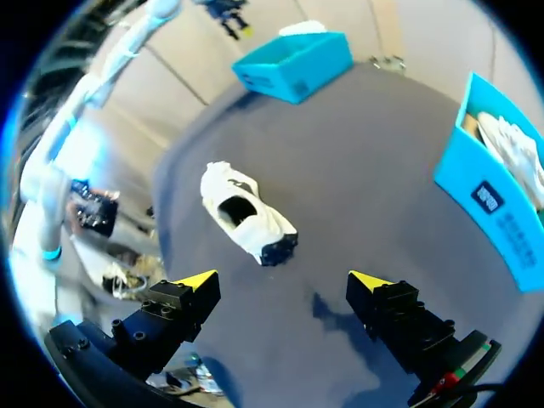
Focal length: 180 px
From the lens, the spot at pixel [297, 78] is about 39.7 centimetres away.
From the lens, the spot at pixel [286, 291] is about 29.1 centimetres away.
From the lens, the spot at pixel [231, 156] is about 48.9 centimetres away.
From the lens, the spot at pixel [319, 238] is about 30.5 centimetres away.
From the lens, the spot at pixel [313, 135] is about 39.5 centimetres away.
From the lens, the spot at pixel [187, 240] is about 44.2 centimetres away.
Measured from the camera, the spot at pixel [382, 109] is 34.4 centimetres away.
